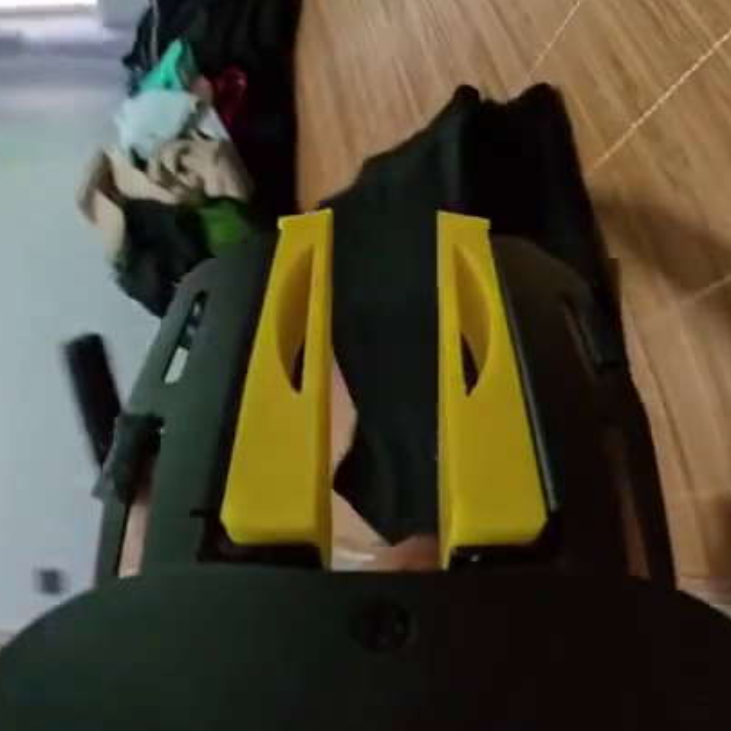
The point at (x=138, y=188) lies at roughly 71.5 cm from the camera.
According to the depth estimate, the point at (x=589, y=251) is 18.1 cm from the camera.
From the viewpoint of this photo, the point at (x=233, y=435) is 7.6 cm away.
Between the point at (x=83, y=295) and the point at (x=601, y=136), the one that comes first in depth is the point at (x=601, y=136).
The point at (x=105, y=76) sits 199.2 cm from the camera.
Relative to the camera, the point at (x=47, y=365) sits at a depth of 175.4 cm.
